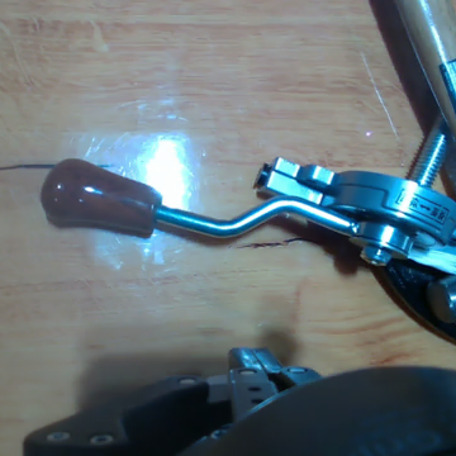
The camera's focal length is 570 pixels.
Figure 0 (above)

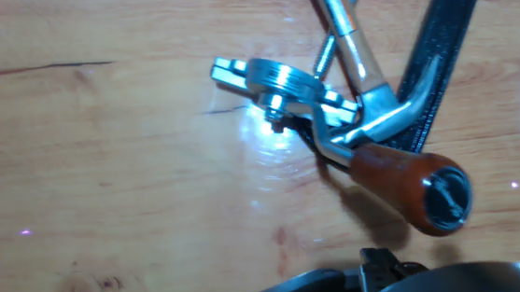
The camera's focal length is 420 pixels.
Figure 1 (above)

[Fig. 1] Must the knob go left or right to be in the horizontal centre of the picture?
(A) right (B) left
B
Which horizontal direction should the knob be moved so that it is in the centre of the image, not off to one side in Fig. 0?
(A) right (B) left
A
